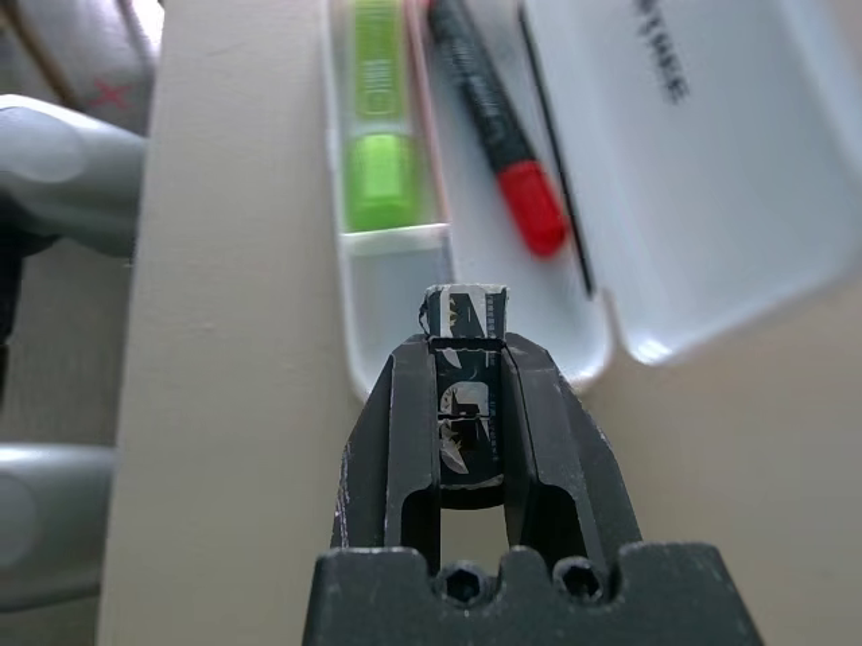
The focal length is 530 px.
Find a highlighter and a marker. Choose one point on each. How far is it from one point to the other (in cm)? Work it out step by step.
Highlighter: pixel (384, 198), depth ≈ 17.7 cm
Marker: pixel (534, 205), depth ≈ 17.3 cm
Gap in the image plane ≈ 4.9 cm
Depth gap = 17.7 - 17.3 = 0.4 cm
Distance = sqrt(gap in the image plane^2 + depth gap^2) = sqrt(4.9^2 + 0.4^2) = 4.9 cm
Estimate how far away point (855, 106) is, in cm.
9.1
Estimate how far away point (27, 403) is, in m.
0.83
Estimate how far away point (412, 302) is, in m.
0.17
